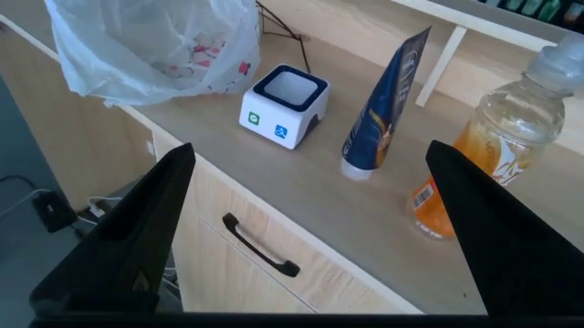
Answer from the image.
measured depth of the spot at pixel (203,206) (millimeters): 437
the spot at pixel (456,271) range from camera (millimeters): 329
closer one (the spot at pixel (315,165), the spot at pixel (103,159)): spot at pixel (315,165)
